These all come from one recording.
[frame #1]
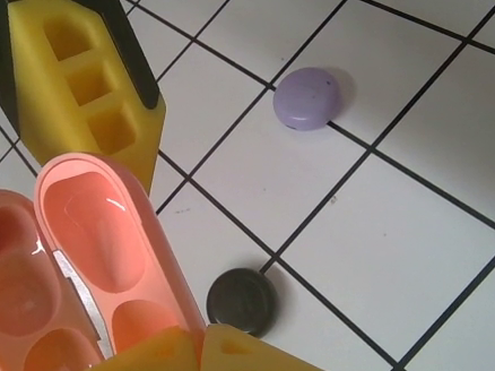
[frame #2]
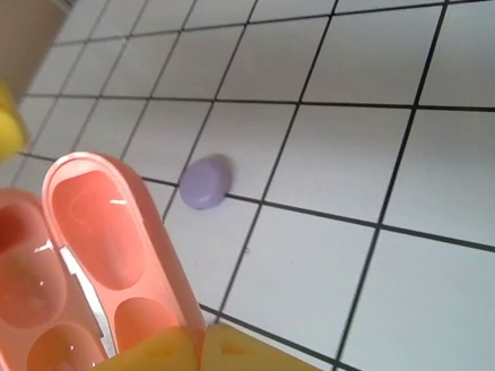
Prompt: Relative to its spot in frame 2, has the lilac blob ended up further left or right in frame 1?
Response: Right.

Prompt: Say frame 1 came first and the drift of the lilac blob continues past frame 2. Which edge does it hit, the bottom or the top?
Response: The bottom.

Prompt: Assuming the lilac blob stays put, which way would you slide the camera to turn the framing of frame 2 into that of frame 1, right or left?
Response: Left.

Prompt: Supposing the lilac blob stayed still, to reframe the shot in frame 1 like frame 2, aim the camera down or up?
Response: Up.

